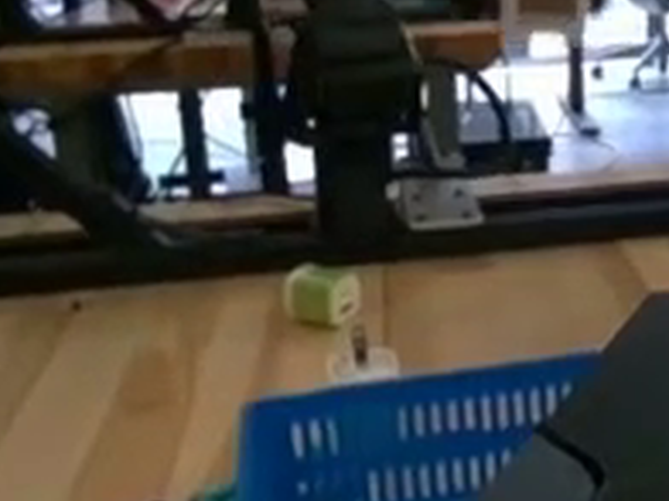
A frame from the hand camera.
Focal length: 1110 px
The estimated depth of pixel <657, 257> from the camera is 71.9 cm.
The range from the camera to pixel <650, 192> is 79.8 cm.
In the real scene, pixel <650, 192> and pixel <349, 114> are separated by 23.2 cm, point to point.
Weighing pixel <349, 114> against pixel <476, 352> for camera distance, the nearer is pixel <476, 352>.
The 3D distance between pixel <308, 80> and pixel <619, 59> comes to 353.7 cm.
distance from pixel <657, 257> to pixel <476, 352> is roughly 17.4 cm
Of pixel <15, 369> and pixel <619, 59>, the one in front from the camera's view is pixel <15, 369>.
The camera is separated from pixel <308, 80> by 71.5 cm.
